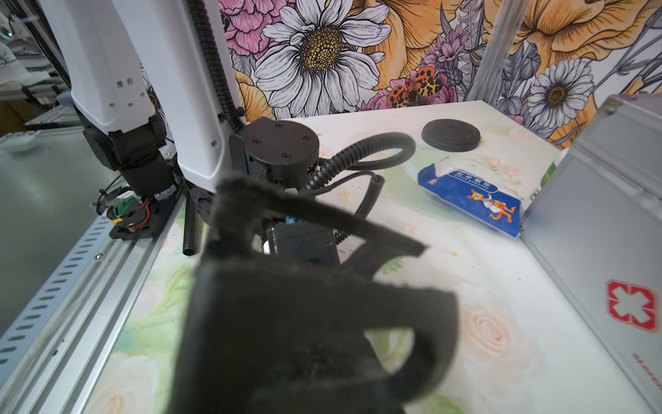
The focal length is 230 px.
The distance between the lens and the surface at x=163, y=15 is 14.7 centimeters.
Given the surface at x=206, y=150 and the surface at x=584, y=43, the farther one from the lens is the surface at x=584, y=43.
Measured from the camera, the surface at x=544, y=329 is 23.0 centimeters away.
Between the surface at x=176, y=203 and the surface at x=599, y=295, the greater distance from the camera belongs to the surface at x=176, y=203.
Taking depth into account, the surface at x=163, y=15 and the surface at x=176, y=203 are 29.5 centimeters apart.
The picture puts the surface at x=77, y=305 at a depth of 26.8 centimeters.
